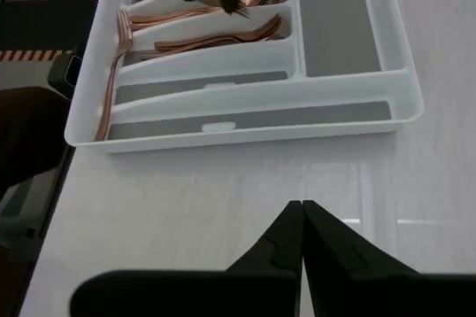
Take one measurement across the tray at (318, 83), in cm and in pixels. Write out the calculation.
Actual span: about 39.1 cm
Opposite edges: (80, 76), (416, 76)
Span in pixels = 416 - 80 = 336 px
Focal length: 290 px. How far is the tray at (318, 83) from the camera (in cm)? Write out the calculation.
Depth = focal length * actual span / span in pixels = 290 * 39.1 / 336 = 33.7 cm
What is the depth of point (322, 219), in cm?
8.7
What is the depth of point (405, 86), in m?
0.313
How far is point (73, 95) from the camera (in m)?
0.333
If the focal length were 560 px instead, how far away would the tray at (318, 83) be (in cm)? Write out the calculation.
Depth = focal length * actual span / span in pixels = 560 * 39.1 / 336 = 65.2 cm
